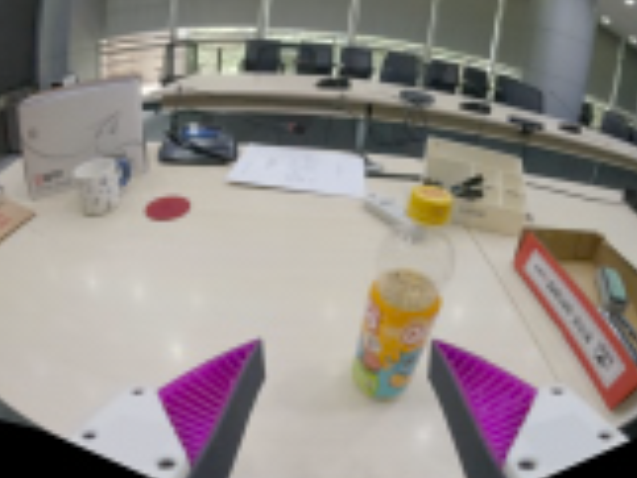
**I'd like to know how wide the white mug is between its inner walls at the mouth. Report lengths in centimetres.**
roughly 9 cm

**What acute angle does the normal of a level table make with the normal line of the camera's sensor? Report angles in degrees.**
roughly 57 deg

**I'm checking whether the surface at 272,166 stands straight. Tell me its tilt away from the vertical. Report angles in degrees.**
roughly 87 deg

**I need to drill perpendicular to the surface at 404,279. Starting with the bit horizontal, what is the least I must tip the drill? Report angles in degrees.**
roughly 5 deg

